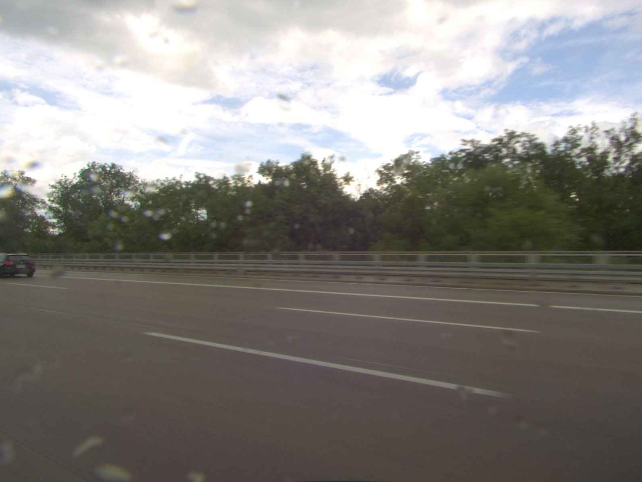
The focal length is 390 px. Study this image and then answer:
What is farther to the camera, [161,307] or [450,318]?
[161,307]

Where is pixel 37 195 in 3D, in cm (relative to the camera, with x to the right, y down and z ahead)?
(-5313, -829, 7678)

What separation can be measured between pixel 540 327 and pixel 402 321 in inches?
107

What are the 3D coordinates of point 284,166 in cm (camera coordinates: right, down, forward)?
(-370, -738, 4091)

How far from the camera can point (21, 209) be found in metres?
66.7

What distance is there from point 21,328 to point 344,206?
30.6 metres

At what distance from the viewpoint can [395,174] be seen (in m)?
51.6

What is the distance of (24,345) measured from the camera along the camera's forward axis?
6610mm

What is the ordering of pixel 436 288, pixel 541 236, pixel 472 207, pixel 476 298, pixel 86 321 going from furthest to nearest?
pixel 472 207
pixel 541 236
pixel 436 288
pixel 476 298
pixel 86 321

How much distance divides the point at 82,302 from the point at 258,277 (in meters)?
10.8

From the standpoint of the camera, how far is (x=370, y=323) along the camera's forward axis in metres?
8.27

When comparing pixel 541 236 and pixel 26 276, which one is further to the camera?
pixel 26 276

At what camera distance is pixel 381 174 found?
1728 inches

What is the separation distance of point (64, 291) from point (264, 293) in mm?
7850

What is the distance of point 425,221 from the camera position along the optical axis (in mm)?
34081

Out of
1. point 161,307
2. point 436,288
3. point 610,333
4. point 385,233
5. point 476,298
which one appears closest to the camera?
point 610,333

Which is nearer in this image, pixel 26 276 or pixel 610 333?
pixel 610 333

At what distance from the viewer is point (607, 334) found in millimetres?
6878

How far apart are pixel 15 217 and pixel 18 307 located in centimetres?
6736

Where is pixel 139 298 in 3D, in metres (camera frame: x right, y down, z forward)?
(-5.84, 1.80, 12.97)

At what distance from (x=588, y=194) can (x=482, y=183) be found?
1153 inches

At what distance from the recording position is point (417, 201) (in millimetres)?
33190

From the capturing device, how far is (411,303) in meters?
11.4
